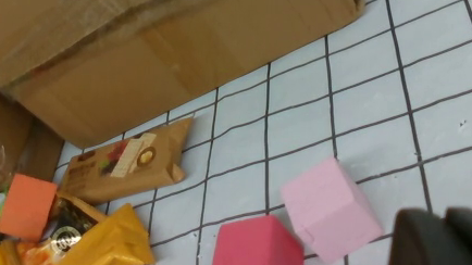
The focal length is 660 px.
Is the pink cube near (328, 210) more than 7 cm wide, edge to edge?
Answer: nope
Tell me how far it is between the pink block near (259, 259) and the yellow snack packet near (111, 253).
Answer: 11.9 cm
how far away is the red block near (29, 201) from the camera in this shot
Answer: 53.0 cm
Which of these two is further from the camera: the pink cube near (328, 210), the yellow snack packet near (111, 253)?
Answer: the yellow snack packet
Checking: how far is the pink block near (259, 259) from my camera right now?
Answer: 34.5 cm
